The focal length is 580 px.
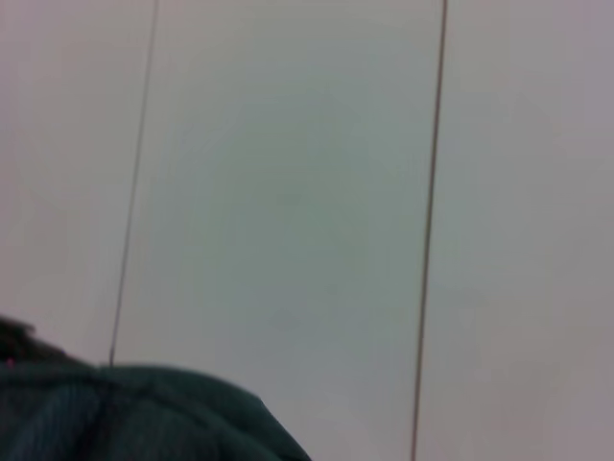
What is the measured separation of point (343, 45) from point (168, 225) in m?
0.27

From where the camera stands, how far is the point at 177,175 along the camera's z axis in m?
0.66

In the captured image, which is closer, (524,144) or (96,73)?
(524,144)

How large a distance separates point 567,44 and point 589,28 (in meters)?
0.02

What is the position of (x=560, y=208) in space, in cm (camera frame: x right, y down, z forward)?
(19.2, -1.9, 45.4)

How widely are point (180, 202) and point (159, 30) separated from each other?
21.6cm

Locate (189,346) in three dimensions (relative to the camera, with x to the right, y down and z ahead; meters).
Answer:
(-0.131, 0.120, 0.616)

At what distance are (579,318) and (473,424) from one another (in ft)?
0.39

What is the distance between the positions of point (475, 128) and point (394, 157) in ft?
0.24

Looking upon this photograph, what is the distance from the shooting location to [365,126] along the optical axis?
0.55 m

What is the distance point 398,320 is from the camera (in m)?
0.51

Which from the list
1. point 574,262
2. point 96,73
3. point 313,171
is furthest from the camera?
point 96,73

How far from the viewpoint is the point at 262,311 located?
0.58m

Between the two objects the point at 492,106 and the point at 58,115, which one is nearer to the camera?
the point at 492,106

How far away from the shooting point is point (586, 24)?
45.9cm

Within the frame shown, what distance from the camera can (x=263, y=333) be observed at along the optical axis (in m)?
0.57

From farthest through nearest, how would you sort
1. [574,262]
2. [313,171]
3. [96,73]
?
[96,73] > [313,171] > [574,262]

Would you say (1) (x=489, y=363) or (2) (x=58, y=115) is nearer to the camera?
(1) (x=489, y=363)

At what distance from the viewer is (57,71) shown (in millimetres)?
786

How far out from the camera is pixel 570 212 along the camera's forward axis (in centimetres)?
45.0

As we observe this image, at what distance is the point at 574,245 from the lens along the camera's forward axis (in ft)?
1.46

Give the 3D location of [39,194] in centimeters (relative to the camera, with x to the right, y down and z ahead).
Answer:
(-36.1, -5.1, 77.2)

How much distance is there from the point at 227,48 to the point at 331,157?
189 mm
